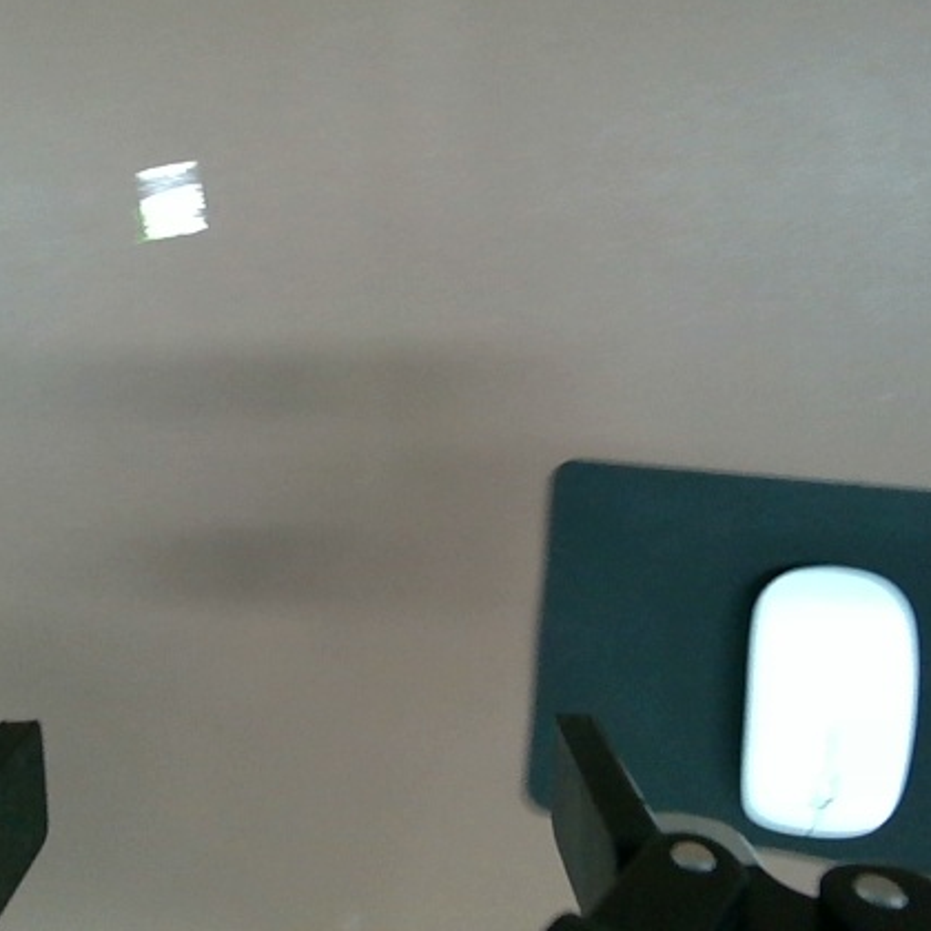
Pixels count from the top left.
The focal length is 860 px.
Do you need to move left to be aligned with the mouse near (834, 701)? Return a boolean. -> false
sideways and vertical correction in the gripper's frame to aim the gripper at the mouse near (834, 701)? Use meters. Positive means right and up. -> (0.20, -0.07)
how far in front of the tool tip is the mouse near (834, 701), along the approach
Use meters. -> 0.17
